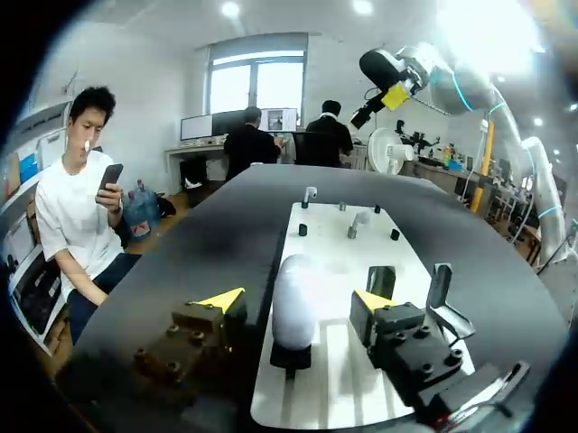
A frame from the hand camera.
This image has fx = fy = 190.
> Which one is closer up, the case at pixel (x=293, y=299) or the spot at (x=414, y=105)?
That would be the case at pixel (x=293, y=299).
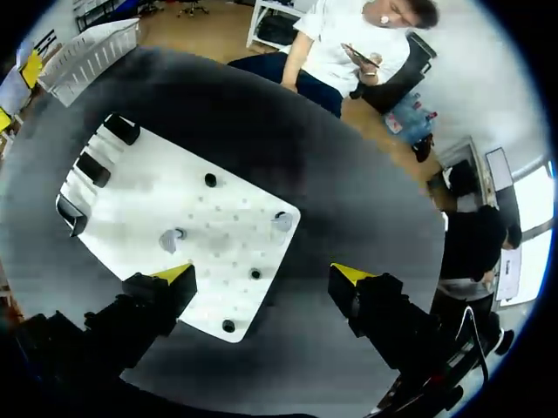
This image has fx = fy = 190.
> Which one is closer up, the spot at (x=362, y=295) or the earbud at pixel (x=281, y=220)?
That would be the spot at (x=362, y=295).
